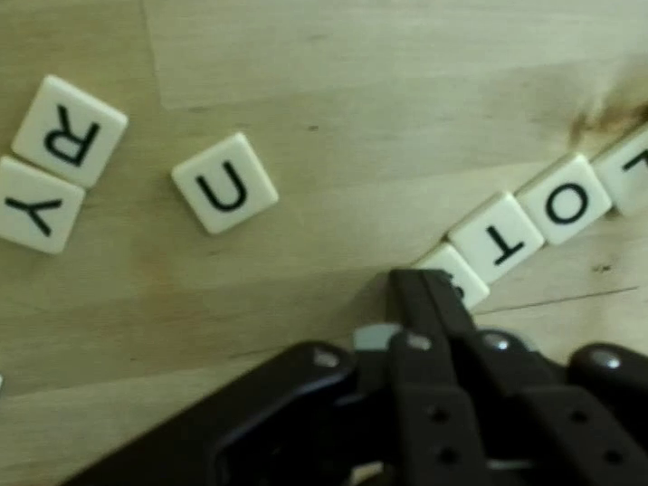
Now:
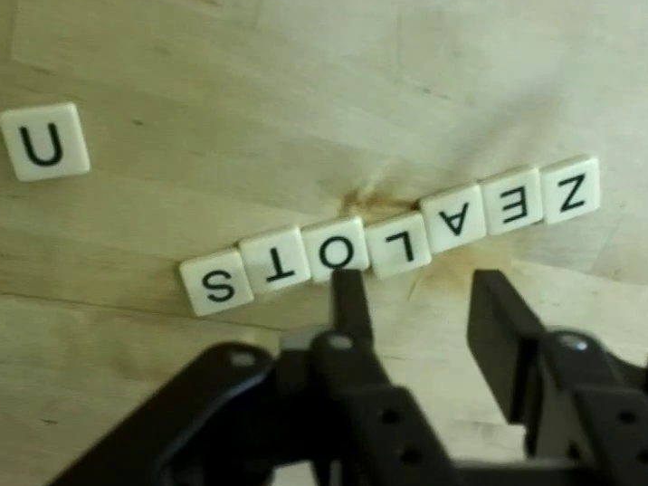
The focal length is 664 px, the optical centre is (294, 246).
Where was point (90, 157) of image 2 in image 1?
[274, 184]
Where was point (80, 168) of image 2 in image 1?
[268, 200]
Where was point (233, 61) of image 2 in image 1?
[395, 16]
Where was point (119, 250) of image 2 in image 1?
[334, 273]
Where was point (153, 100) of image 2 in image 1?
[321, 96]
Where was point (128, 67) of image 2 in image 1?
[285, 69]
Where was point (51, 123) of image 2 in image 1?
[225, 162]
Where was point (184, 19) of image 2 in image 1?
out of view
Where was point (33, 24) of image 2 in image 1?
[174, 62]
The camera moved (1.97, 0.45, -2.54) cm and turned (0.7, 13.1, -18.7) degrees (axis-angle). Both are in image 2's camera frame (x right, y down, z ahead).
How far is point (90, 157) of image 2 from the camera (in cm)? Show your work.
In image 1: (274, 184)
Lens distortion: small
Corrected for the turn = (274, 184) rotated by (-0.7, -13.1, 18.7) degrees = (142, 162)
Shift in x = 142 − 90 = 52 px
Pixels from centre = 142 − 294 = -152 px
Depth = (focal length × move right − pixels from centre × move ahead) ÷ shift = (664 × 1.97 − (-152) × (-2.54)) ÷ 52 = (1308.08 − 386.08) ÷ 52 = 922 ÷ 52 = 17.7 cm
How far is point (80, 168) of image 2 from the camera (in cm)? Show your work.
In image 1: (268, 200)
Lens distortion: small
Corrected for the turn = (268, 200) rotated by (-0.7, -13.1, 18.7) degrees = (130, 175)
Shift in x = 130 − 80 = 50 px
Pixels from centre = 130 − 294 = -164 px
Depth = (focal length × move right − pixels from centre × move ahead) ÷ shift = (664 × 1.97 − (-164) × (-2.54)) ÷ 50 = (1308.08 − 416.56) ÷ 50 = 891.52 ÷ 50 = 17.8 cm
